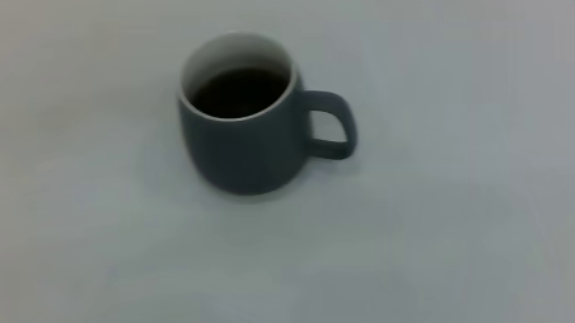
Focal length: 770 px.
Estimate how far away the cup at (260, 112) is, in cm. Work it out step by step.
Real size ≈ 11.3 cm
Opposite edges: (226, 35), (291, 180)
Size in pixels = √((291 - 226)² + (180 - 35)²) = 159 px
Depth = focal length · real size / size in pixels = 770 · 11.3 / 159 = 54.7 cm
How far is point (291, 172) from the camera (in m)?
0.566
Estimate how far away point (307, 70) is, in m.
0.628
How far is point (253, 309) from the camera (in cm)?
52.3
